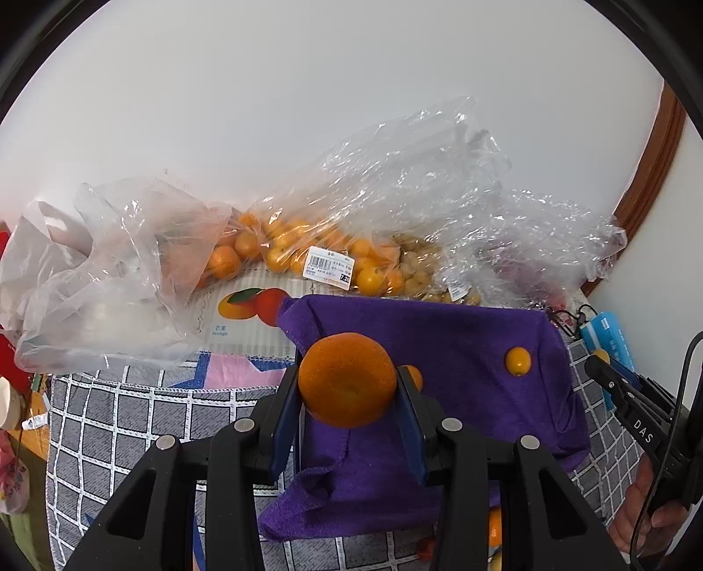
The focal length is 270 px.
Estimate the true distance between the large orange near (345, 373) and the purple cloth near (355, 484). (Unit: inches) 5.8 inches
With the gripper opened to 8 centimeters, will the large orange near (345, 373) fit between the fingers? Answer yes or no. yes
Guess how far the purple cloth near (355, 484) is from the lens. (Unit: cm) 18.4 centimeters
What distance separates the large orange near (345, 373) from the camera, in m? 0.096 meters
